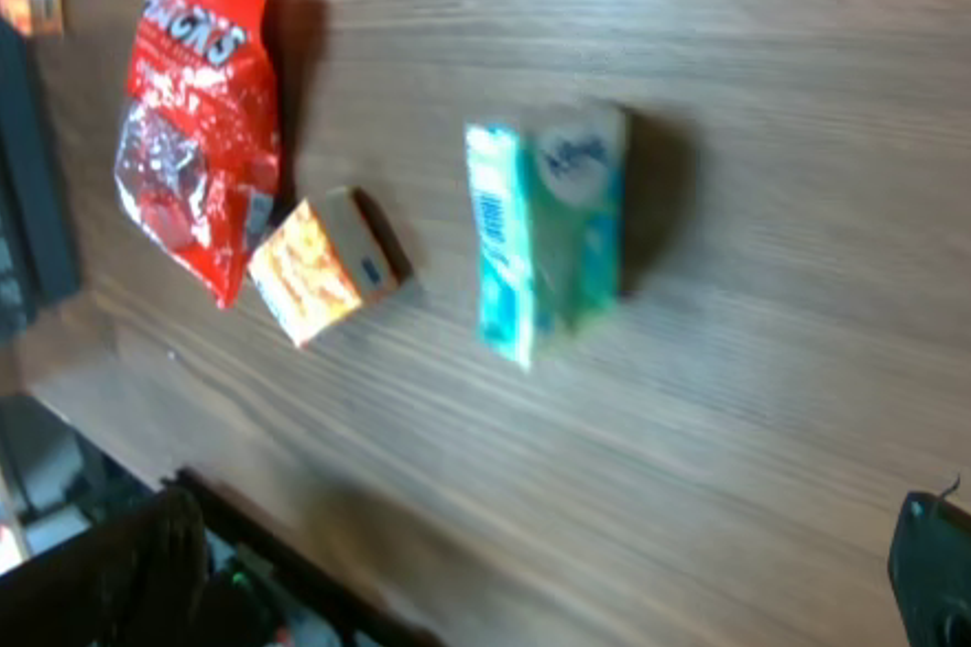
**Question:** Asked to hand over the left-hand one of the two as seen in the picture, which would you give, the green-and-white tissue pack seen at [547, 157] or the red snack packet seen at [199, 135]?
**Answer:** the red snack packet

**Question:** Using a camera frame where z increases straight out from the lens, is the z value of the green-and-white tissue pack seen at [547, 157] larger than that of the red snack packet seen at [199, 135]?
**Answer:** no

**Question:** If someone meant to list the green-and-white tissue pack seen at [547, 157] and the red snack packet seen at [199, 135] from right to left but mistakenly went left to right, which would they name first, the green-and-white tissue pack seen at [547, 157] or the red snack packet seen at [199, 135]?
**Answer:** the red snack packet

